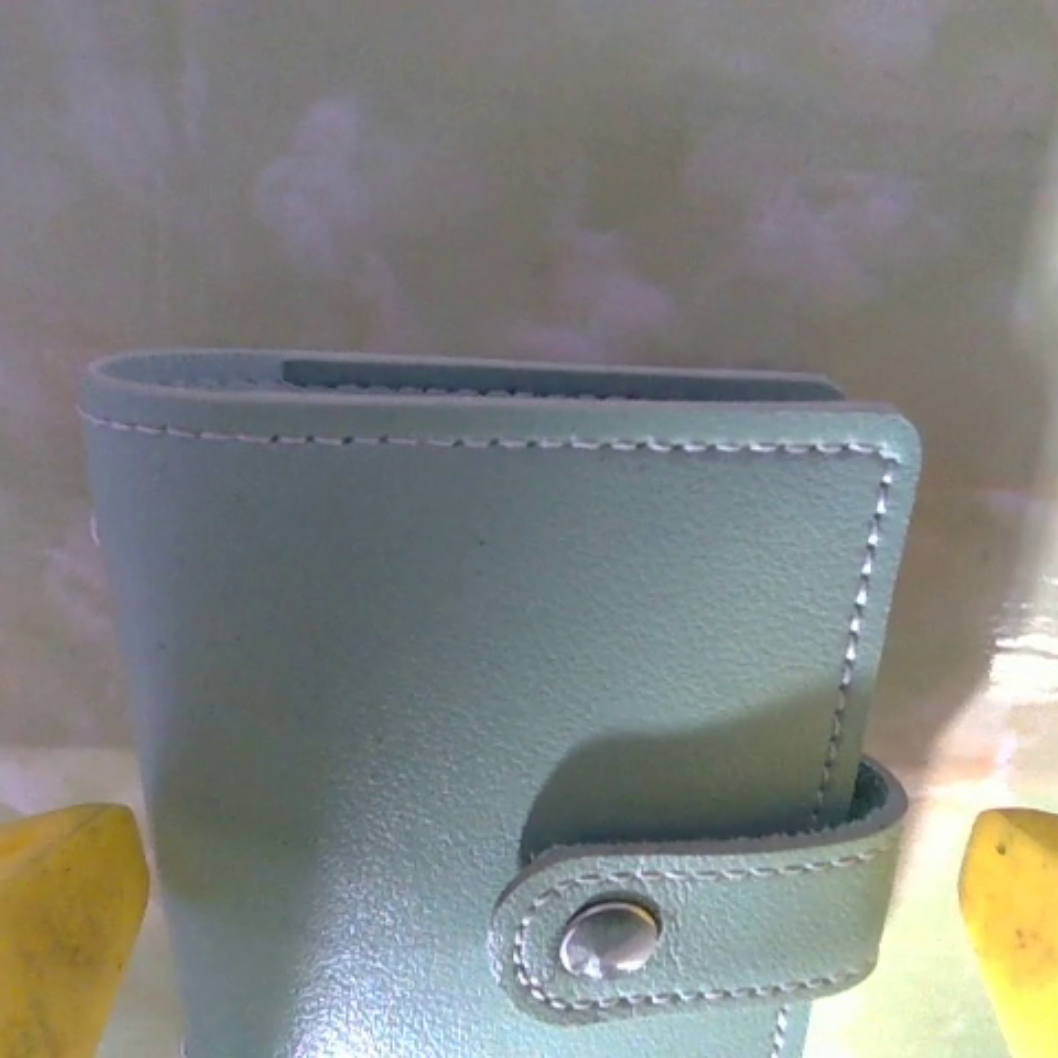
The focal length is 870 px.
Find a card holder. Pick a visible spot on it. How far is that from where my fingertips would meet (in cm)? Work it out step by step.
Where the fingertips would meet: at (550, 799), depth ≈ 9.5 cm
Card holder: at (474, 640), depth ≈ 6.9 cm
Forward = object depth - fingertip depth = 6.9 - 9.5 = -2.6 cm
Right of the fingertips ≈ -0.6 cm
Down from the fingertips ≈ -2.1 cm
Straight-line distance = sqrt(forward^2 + right^2 + down^2) = sqrt((-2.6)^2 + (-0.6)^2 + (-2.1)^2) = 3.4 cm
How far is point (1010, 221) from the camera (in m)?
0.084
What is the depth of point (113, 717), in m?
0.106
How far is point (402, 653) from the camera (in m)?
0.069
